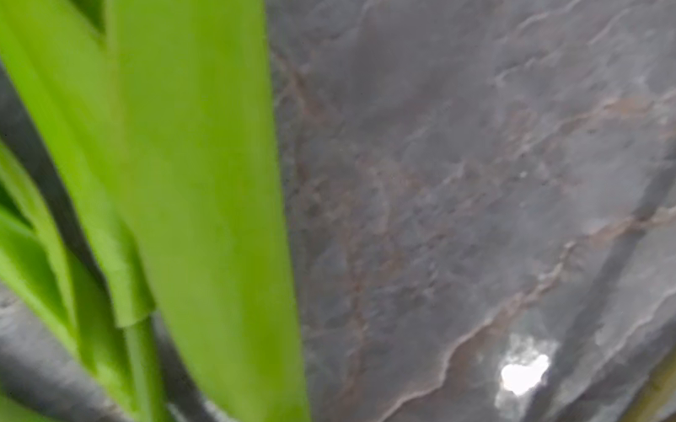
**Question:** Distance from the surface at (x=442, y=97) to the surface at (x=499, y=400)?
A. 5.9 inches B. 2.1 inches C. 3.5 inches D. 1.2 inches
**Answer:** B

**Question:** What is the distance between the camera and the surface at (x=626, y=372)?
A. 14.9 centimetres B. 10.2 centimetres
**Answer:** B

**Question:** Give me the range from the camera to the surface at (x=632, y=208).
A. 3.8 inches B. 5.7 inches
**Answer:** A

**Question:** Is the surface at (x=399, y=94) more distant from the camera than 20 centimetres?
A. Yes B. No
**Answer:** B

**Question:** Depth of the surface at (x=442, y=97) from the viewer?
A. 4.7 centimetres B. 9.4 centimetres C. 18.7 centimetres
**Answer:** B

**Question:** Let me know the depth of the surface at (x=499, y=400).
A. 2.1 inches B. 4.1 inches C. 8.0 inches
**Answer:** B

